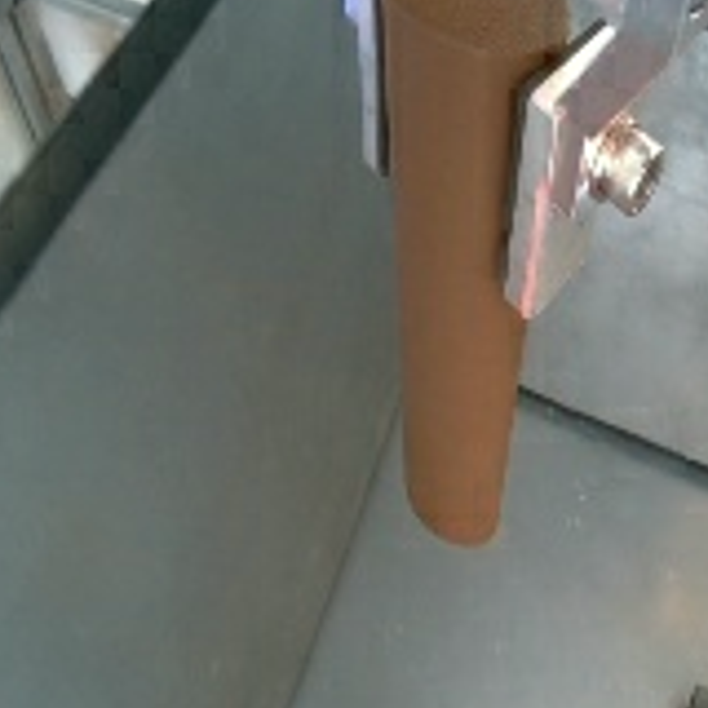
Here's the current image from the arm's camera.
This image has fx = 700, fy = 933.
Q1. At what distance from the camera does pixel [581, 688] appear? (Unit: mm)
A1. 389 mm

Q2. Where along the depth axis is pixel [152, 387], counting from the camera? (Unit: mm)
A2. 351 mm

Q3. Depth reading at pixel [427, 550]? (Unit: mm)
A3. 428 mm

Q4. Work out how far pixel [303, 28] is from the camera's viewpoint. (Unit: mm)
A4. 433 mm

